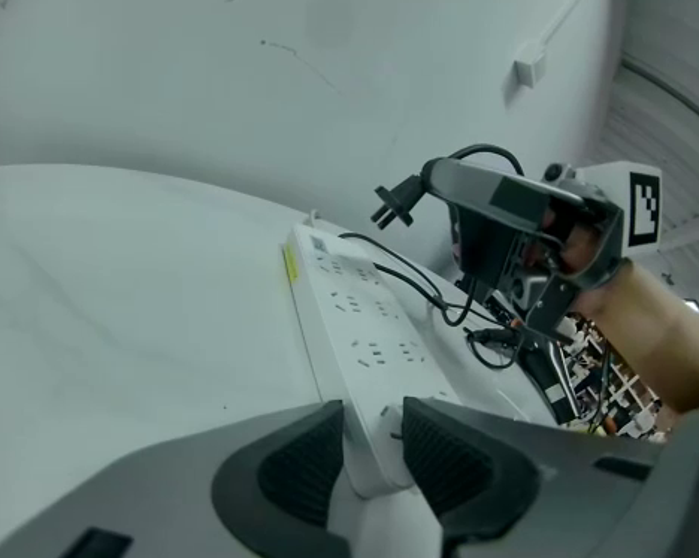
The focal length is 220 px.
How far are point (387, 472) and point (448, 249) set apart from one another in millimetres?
880

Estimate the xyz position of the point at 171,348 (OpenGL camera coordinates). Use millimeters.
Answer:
(-95, -35, -101)

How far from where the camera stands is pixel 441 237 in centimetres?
74.4

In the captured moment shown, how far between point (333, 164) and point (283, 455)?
0.379 m

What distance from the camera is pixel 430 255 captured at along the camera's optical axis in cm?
79.6

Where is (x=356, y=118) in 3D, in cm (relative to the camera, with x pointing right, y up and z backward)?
(0.5, 24.9, -30.9)

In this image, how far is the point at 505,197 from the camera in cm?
11.2

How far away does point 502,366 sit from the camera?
29.6 centimetres

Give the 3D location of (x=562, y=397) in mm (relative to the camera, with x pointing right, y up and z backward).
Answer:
(391, -221, -279)

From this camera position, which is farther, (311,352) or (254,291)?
(254,291)

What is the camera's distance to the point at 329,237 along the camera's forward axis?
0.718 ft

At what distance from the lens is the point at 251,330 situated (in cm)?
13.9

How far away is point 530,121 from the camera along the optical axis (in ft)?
1.722

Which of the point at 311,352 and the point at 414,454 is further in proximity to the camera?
the point at 311,352

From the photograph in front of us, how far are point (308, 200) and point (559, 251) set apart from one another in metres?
0.351

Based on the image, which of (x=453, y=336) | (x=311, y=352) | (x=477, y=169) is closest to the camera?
(x=477, y=169)

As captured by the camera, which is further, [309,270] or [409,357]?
[309,270]

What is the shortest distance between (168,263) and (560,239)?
274 mm

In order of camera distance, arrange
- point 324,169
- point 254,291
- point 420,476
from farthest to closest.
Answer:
point 324,169
point 254,291
point 420,476

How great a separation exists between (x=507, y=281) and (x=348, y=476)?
0.191 meters

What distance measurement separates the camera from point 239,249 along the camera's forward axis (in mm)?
193

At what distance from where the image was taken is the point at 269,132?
26.5 centimetres

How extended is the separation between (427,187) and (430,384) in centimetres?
13.2
